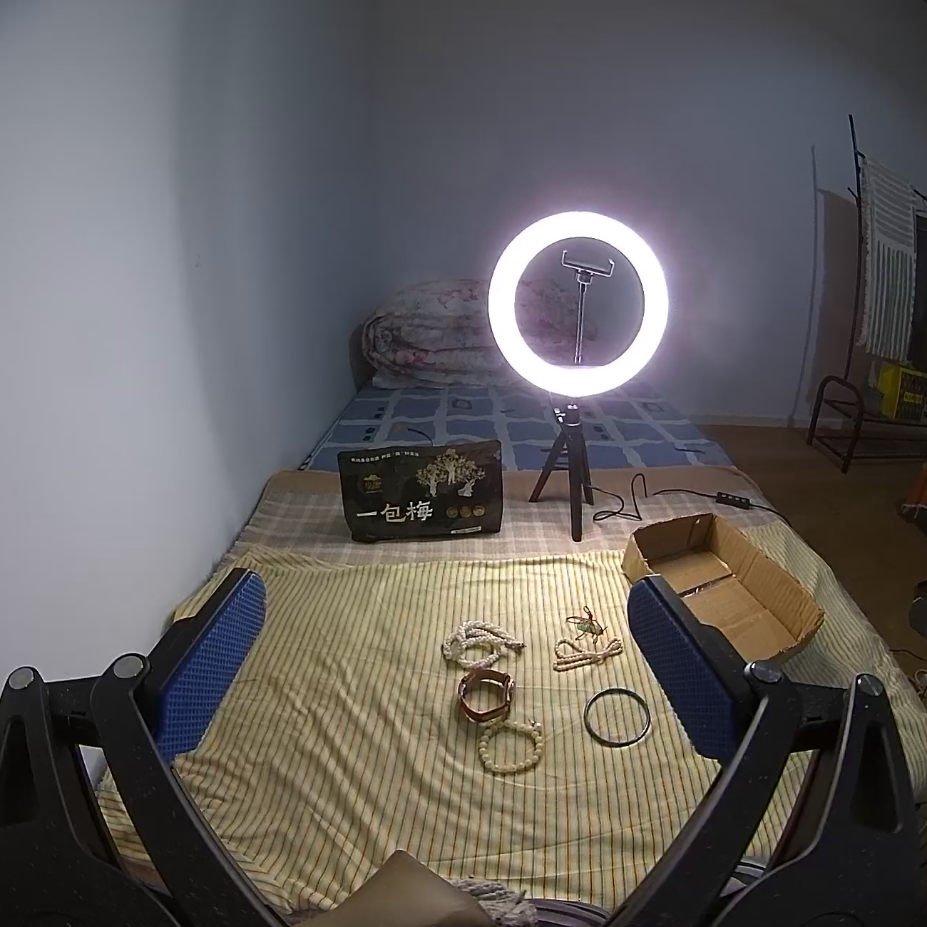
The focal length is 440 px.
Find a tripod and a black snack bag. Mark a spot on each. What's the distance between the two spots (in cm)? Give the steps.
Tripod: at (575, 458), depth ≈ 65.6 cm
Black snack bag: at (421, 491), depth ≈ 64.6 cm
Difference in the image plane ≈ 24.1 cm
Depth difference = 65.6 - 64.6 = 1.0 cm
Straight-line distance = √(difference in the image plane² + depth difference²) = √(24.1² + 1.0²) = 24.1 cm
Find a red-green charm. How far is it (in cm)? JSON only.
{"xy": [586, 627], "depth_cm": 48.3}
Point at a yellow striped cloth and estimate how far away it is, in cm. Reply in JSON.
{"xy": [313, 713], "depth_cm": 38.3}
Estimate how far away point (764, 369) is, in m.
1.798
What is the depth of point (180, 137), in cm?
41.6
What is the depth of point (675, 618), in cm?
8.3
